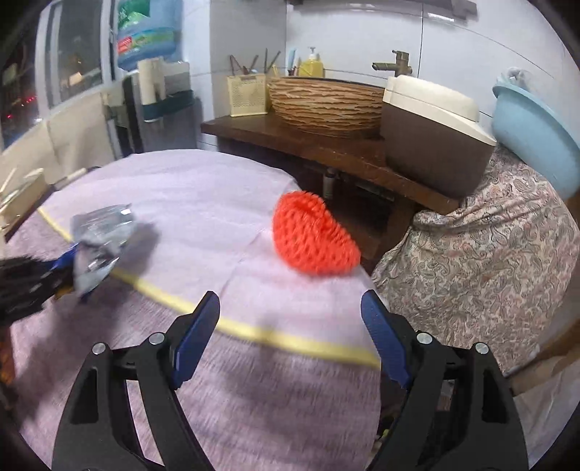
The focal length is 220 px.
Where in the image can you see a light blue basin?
(533, 130)

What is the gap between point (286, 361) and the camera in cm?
14.6

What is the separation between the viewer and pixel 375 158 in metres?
0.42

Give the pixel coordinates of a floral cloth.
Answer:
[482,246]

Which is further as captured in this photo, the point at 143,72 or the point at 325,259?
the point at 143,72

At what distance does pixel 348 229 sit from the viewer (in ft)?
2.18

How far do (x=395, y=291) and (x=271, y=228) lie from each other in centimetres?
41.0

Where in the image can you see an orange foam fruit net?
[312,236]

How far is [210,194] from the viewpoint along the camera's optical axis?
0.981 ft

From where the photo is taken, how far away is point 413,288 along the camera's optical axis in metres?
0.45

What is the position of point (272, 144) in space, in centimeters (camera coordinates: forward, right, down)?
(52.8, -4.6, -22.6)

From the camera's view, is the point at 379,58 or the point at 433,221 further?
the point at 379,58

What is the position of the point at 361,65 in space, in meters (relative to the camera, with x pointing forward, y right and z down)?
(0.634, 0.268, -0.637)

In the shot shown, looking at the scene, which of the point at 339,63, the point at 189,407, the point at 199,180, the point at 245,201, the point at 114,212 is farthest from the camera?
the point at 339,63

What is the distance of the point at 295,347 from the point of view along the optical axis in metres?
0.15

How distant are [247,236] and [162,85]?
69.3 cm

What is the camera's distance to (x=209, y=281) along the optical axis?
196 millimetres

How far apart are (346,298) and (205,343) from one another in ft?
0.42

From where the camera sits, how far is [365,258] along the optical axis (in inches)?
22.77

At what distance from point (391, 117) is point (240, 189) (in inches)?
11.39
